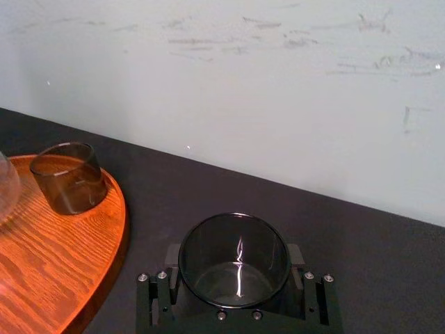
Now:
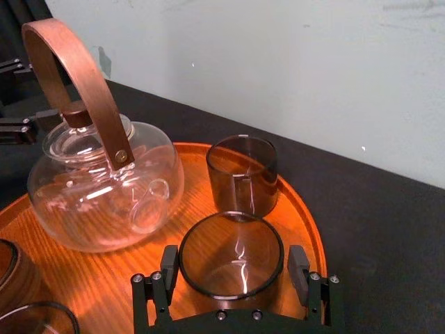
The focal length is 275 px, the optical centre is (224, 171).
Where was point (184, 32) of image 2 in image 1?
[33, 52]
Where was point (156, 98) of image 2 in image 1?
[19, 115]
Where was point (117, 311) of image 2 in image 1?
out of view
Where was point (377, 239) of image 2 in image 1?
[177, 212]
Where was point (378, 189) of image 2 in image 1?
[192, 177]
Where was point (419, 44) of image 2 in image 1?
[196, 68]
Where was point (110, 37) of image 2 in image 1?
out of view
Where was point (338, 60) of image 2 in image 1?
[153, 78]
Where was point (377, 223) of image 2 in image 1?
[181, 202]
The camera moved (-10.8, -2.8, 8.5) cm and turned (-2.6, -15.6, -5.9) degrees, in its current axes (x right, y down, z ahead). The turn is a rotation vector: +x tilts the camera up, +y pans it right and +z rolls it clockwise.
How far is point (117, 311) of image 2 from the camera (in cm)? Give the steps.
In image 1: out of view, so can't triangulate
Depth by eye ≈ 21.1 cm
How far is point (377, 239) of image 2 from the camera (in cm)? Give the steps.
In image 1: (177, 212)
Lens distortion: small
With the camera's turn undone = (177, 212) rotated by (2.6, 15.6, 5.9) degrees = (249, 198)
Disparity in x = 249 − 377 = -128 px
Pixels from centre = 249 − 224 = 25 px
Depth = (focal length × move right − pixels from centre × move ahead) ÷ disparity = (275 × (-10.8) − 25 × 8.5) ÷ (-128) = (-2970 − 212.5) ÷ (-128) = -3182.5 ÷ (-128) = 24.9 cm
